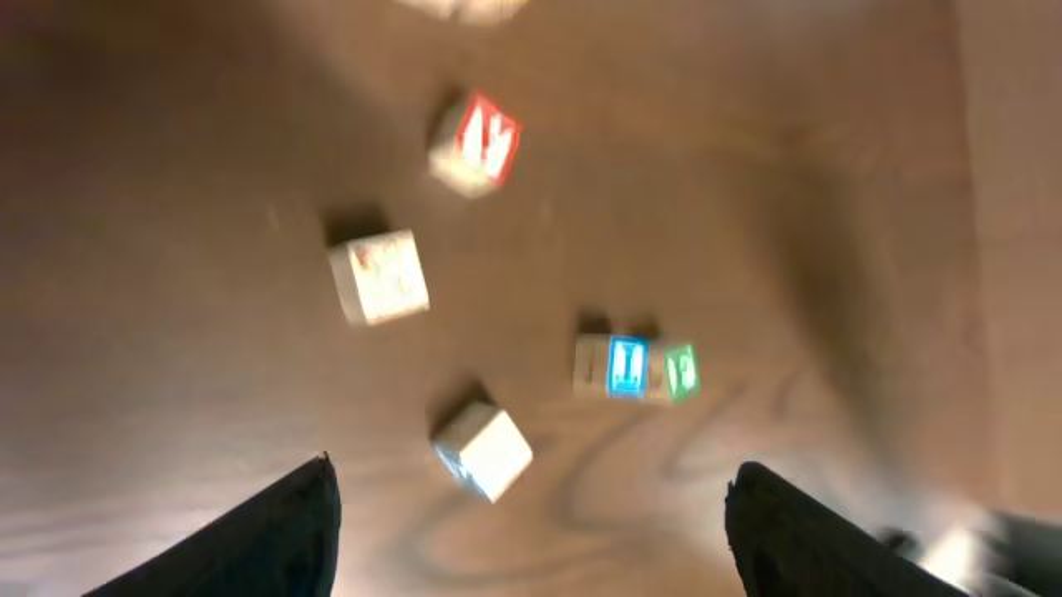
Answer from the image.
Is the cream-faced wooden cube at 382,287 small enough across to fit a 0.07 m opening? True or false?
true
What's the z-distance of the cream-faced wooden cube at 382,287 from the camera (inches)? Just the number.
8.8
